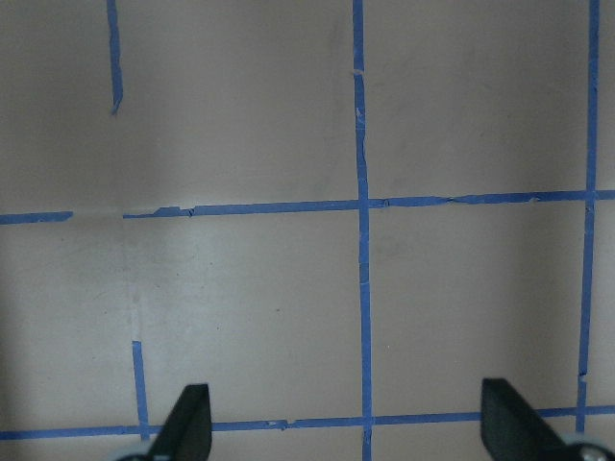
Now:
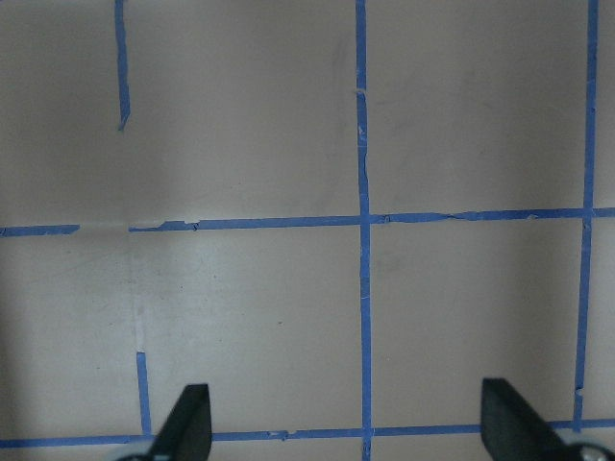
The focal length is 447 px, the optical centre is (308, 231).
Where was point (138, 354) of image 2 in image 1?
[134, 343]
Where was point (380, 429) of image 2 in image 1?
[380, 418]
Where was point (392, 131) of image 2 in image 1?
[390, 113]
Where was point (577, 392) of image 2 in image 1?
[580, 378]
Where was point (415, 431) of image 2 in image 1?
[416, 420]
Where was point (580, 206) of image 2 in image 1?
[583, 188]
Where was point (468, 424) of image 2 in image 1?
[470, 412]
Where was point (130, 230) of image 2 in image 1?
[124, 216]
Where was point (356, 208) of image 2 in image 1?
[354, 193]
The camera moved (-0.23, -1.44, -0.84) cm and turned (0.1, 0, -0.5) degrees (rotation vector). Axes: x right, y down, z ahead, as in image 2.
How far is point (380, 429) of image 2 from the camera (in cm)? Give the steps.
Match in image 1: (380, 418)
Lens distortion: small
Without the rotation = (380, 418) rotated by (-0.1, 0, 0.5) degrees = (378, 420)
Parallax in y = 420 - 429 = -9 px, too small to triangulate
Depth by eye: about 49.8 cm
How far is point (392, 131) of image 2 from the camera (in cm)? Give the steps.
Match in image 1: (390, 113)
Lens distortion: small
Without the rotation = (390, 113) rotated by (-0.1, 0, 0.5) degrees = (391, 115)
Parallax in y = 115 - 131 = -16 px
Pixels from centre = 115 - 231 = -116 px
Depth = (focal length * move down - pixels from centre * move ahead) / parallax = (447 * (-1.44) - (-116) * (-0.84)) / (-16) = (-643.68 - 97.44) / (-16) = -741.12 / (-16) = 46.3 cm
